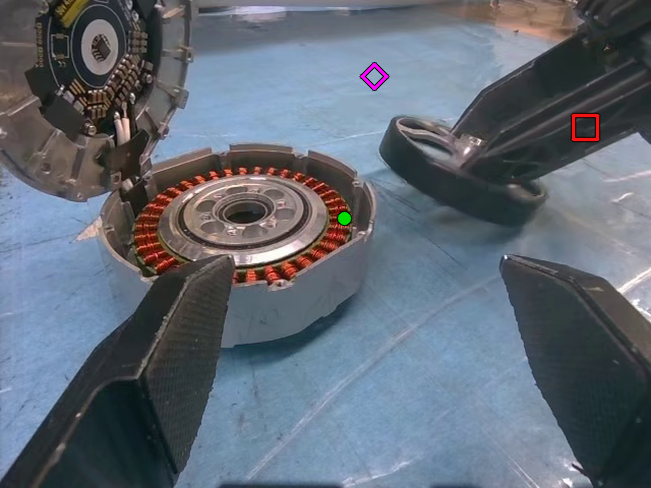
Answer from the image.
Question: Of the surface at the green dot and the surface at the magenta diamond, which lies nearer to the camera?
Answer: The surface at the green dot

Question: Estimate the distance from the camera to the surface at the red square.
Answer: 14.4 centimetres

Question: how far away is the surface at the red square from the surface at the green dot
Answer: 9.4 centimetres

